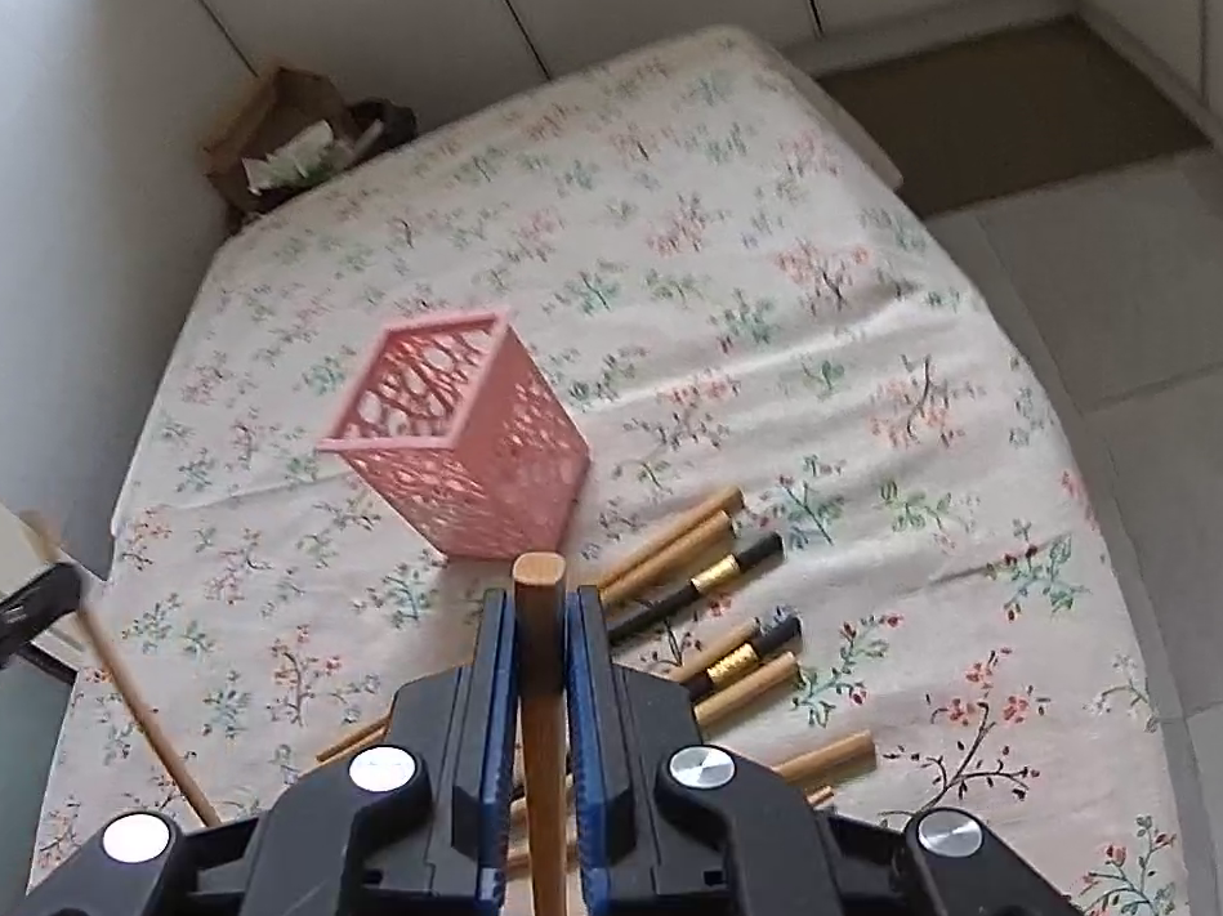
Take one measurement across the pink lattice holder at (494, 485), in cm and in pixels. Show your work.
Physical span ≈ 12.2 cm
Edge pixels: (372, 348), (569, 512)
Apparent span = √((569 - 372)² + (512 - 348)²) = 256 px
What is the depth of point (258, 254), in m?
0.735
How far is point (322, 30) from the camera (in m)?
1.021
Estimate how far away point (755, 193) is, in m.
0.478
